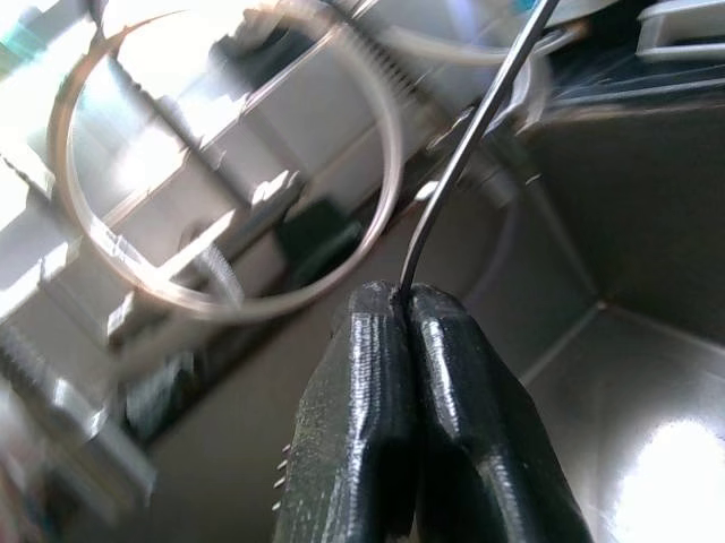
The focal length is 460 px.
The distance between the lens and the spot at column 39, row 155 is 32cm.
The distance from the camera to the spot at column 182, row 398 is 35cm.
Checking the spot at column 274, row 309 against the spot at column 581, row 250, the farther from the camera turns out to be the spot at column 581, row 250.
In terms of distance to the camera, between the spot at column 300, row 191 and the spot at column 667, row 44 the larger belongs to the spot at column 300, row 191.
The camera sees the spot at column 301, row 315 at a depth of 36cm.
